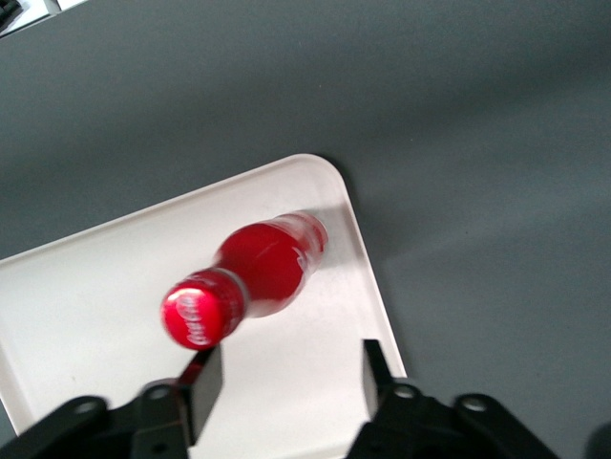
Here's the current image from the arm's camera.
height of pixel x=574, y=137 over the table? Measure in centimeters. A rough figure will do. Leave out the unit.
0
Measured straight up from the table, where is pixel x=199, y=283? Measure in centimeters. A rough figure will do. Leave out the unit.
19
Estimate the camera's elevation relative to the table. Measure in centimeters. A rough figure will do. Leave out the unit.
31
